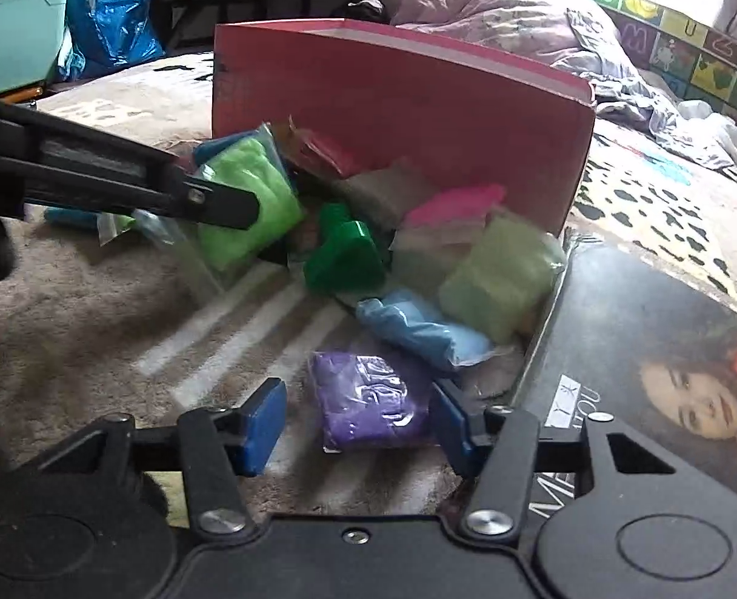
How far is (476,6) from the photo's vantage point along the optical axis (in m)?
1.076

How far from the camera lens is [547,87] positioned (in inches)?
14.76

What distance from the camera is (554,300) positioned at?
195 mm

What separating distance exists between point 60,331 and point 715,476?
0.287 m

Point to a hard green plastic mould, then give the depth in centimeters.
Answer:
[344,256], 21.1 centimeters

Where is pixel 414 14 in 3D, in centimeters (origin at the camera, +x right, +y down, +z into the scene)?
(14.8, -87.5, 118.6)

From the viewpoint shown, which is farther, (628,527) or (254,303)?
(254,303)

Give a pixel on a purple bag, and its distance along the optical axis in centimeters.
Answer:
(368, 399), 13.6 centimeters

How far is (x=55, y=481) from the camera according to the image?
56 millimetres

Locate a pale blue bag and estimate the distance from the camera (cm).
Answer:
[423, 328], 16.0 cm

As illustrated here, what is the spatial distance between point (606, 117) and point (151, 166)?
0.986m

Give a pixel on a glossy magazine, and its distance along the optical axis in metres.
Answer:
(688,379), 0.166 metres

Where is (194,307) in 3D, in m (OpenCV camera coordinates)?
(-0.082, 0.004, 0.202)

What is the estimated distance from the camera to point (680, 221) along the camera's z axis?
0.406 meters

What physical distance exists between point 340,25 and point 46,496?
0.502 meters

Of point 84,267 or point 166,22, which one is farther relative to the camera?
point 166,22

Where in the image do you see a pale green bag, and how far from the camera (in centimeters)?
(502,273), 20.5 centimeters

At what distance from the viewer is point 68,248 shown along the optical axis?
8.57 inches

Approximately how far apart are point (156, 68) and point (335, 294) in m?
0.659

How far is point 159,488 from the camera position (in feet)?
0.434

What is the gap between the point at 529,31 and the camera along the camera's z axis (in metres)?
1.027

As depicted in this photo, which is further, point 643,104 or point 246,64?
point 643,104
